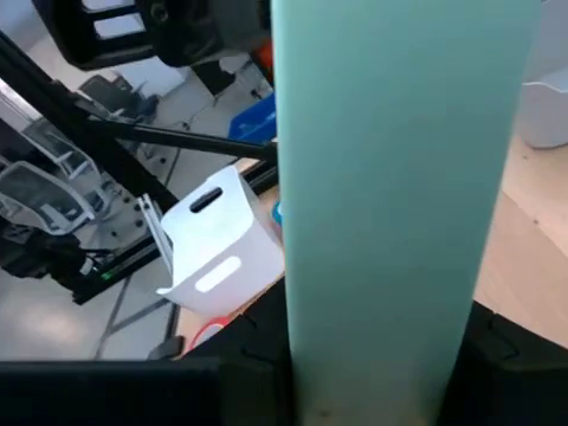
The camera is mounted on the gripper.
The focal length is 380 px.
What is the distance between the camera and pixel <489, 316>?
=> About 7.0 centimetres
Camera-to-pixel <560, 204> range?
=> About 30.1 centimetres
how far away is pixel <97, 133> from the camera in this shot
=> About 55.5 centimetres
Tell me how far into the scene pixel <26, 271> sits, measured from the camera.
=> About 67.5 centimetres
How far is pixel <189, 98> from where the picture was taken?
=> About 467.6 centimetres
